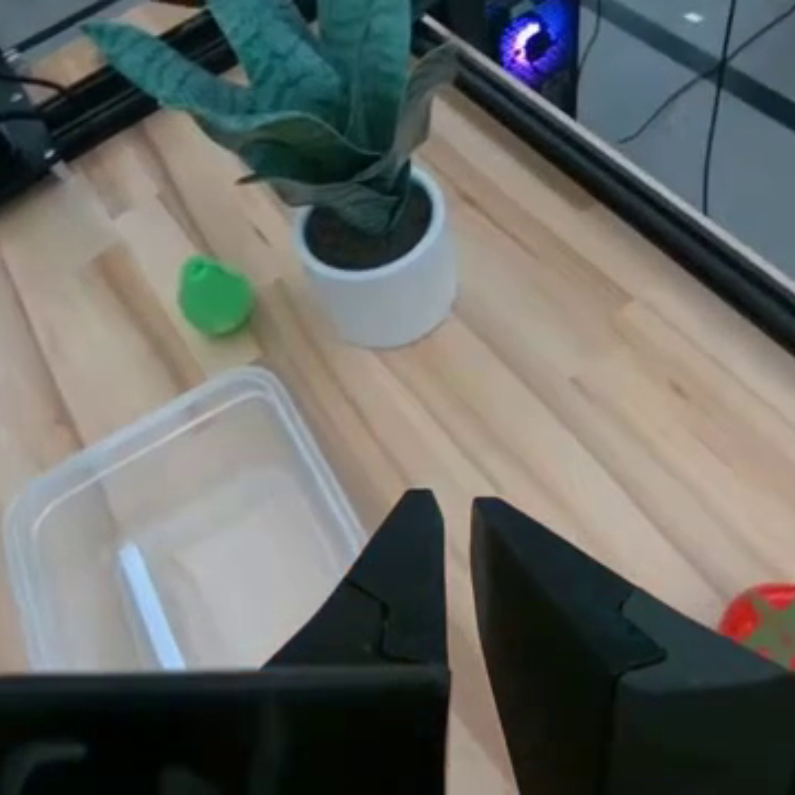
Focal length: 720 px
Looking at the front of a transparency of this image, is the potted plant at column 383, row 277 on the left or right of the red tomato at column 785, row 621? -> left
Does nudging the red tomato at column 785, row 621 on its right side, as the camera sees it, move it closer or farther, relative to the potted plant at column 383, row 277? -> closer
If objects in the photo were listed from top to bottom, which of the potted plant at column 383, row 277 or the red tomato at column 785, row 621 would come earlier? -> the potted plant
